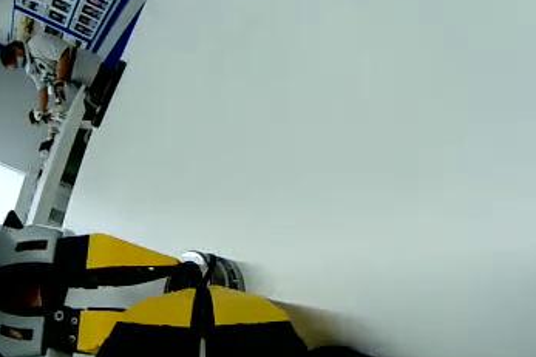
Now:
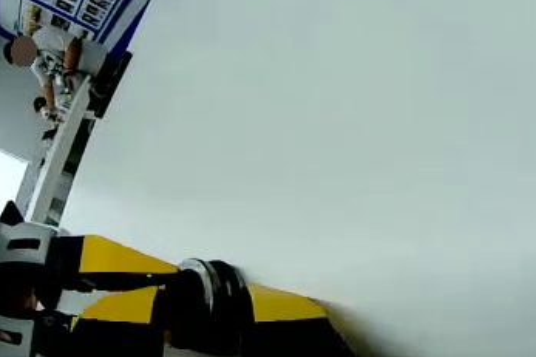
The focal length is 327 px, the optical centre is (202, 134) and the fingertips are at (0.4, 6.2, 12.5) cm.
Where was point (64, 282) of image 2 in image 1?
[71, 280]
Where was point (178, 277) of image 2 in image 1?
[179, 269]
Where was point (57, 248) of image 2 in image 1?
[64, 247]
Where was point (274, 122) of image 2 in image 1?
[264, 121]
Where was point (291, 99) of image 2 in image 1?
[280, 99]
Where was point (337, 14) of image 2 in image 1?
[321, 17]
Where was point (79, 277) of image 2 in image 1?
[86, 274]
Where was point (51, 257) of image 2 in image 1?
[59, 256]
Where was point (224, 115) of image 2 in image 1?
[218, 115]
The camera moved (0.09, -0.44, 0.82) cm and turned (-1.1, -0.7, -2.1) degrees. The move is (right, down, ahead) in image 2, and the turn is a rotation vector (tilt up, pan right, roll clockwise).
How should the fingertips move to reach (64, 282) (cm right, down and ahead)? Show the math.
Same point in image 1: (71, 280)
Lens distortion: too large to triangulate
Depth by eye ≈ 14.5 cm
Right of the camera ≈ -7.1 cm
Down from the camera ≈ 7.6 cm
From the fingertips = (right, down, depth) - fingertips = (-7.1, 7.6, 14.5) - (0.4, 6.2, 12.5) = (-7.5, 1.4, 2.0) cm
Between the fingers? no
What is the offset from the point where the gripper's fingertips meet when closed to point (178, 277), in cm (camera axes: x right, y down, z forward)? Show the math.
Same point in image 1: (179, 269)
Lens distortion: too large to triangulate
Depth by eye ≈ 13.1 cm
Right of the camera ≈ -1.0 cm
Down from the camera ≈ 6.1 cm
From the fingertips = (right, down, depth) - fingertips = (-1.0, 6.1, 13.1) - (0.4, 6.2, 12.5) = (-1.4, -0.1, 0.6) cm
Between the fingers? maybe
